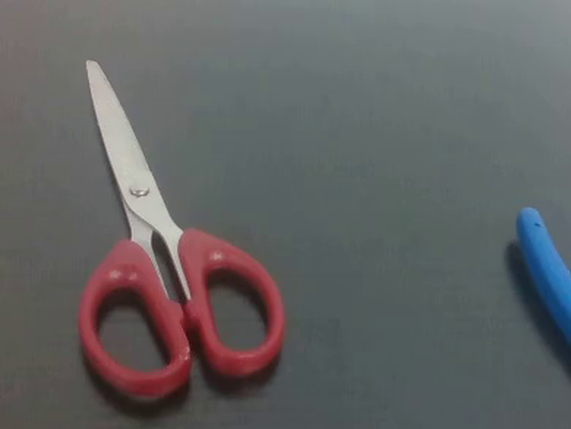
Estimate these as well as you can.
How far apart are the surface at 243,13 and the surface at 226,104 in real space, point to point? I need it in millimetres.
Approximately 61 millimeters.
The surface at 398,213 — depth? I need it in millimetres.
Approximately 295 millimeters.
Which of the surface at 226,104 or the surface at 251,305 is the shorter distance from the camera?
The surface at 251,305.
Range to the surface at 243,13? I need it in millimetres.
Approximately 362 millimeters.
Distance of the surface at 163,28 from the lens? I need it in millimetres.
Approximately 345 millimeters.
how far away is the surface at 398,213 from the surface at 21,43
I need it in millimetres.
Approximately 149 millimeters.
